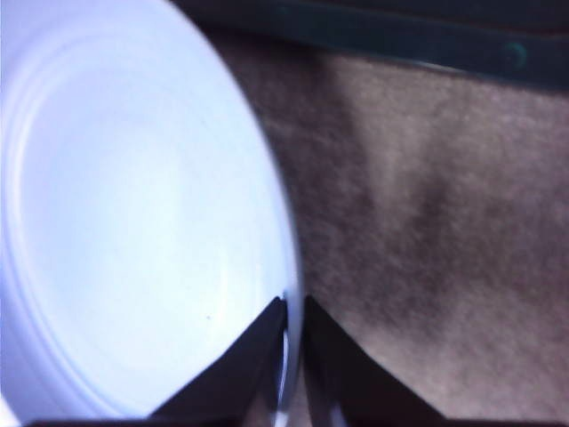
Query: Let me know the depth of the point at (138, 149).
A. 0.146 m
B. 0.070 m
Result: A
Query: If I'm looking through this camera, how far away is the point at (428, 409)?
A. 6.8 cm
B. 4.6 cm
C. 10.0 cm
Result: A
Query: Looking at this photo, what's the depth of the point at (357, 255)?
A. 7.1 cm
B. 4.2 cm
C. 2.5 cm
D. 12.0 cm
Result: D
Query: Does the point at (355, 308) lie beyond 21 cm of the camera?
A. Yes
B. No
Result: B
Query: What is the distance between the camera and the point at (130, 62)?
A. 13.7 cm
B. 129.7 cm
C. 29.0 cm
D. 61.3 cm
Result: A
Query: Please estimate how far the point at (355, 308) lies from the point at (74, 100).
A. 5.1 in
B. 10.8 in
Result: A
